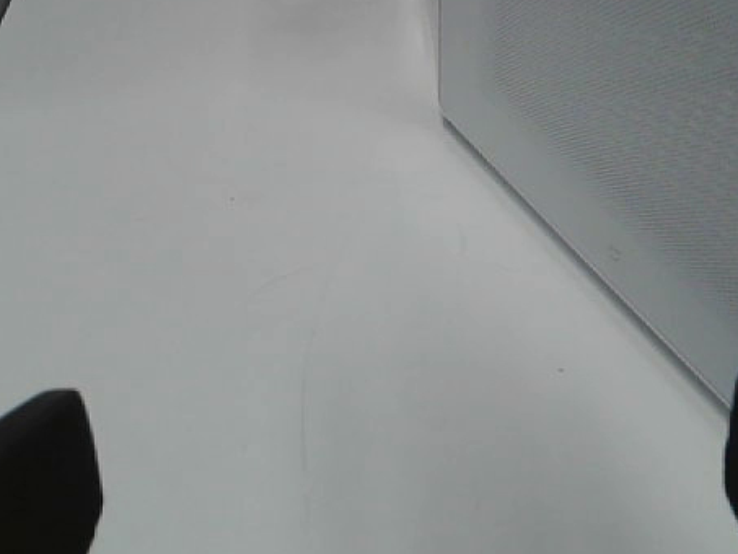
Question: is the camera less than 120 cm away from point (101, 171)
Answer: yes

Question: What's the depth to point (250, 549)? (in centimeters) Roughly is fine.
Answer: Looks like 37 cm.

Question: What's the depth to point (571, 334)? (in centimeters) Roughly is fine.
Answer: I'd say 43 cm.

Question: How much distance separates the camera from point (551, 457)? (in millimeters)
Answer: Depth: 388 mm.

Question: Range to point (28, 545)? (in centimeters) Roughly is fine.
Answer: I'd say 10 cm.

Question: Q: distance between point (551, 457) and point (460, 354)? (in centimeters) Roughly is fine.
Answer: Roughly 7 cm.

